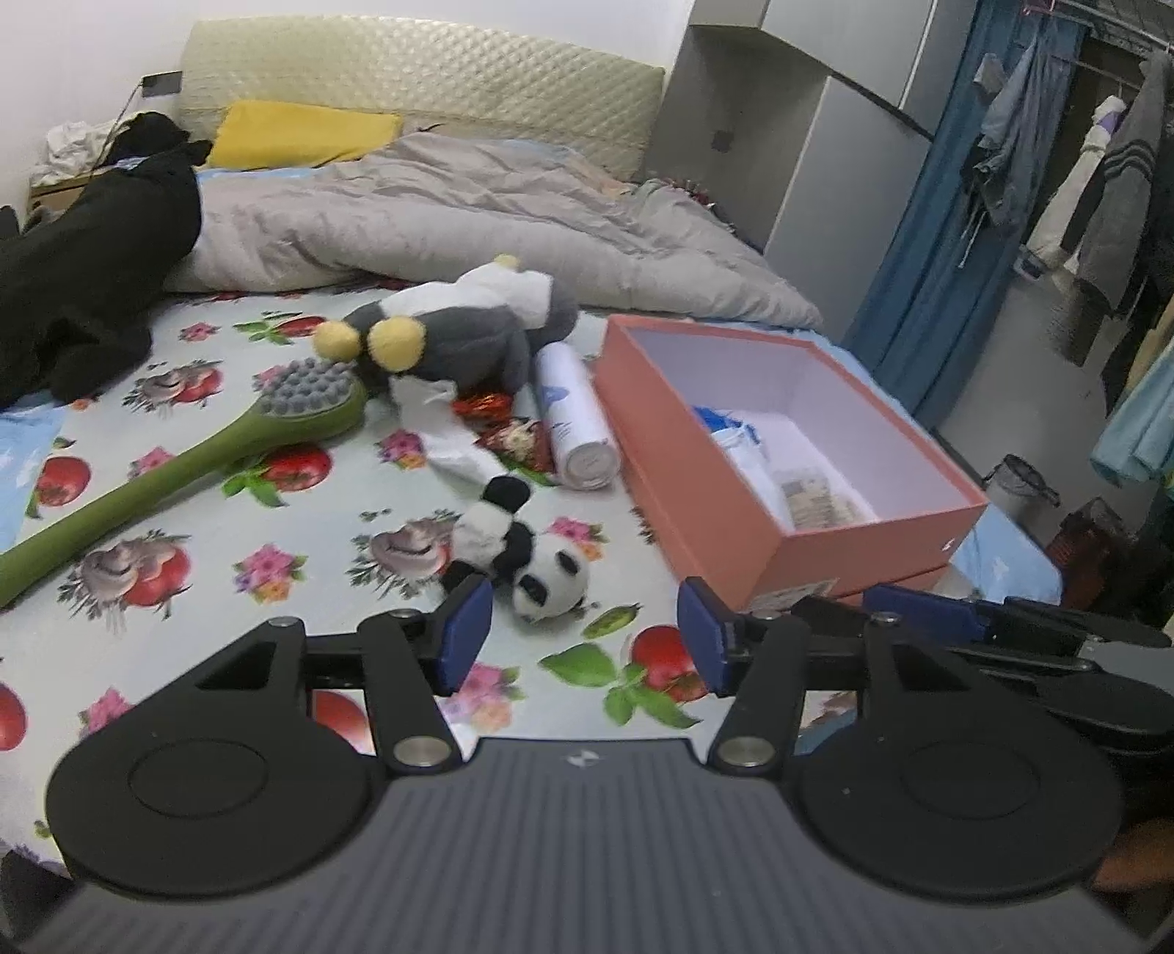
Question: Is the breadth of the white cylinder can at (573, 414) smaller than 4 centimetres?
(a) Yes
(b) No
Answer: b

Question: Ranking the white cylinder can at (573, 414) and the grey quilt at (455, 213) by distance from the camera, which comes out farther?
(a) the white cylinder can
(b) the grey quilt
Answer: b

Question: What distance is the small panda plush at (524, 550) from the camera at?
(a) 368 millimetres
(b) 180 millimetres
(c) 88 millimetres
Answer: a

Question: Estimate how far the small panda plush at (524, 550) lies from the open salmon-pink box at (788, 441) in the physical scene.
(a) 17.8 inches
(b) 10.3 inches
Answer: a

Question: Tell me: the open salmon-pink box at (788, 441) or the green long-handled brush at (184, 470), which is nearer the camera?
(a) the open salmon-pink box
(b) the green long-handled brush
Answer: b

